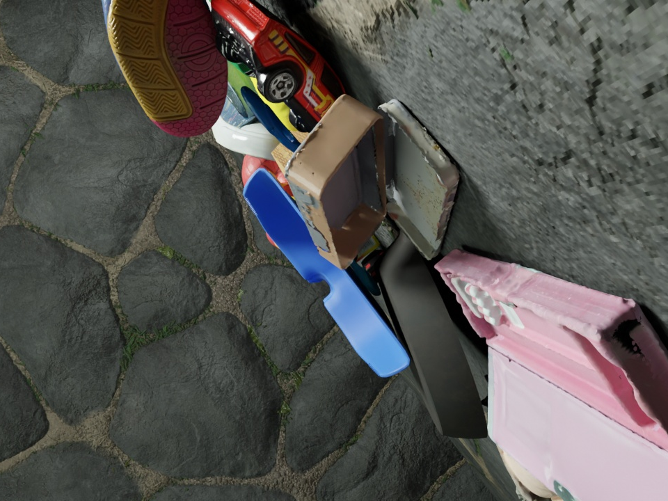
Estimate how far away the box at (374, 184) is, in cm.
51.0
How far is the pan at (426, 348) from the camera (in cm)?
74.4
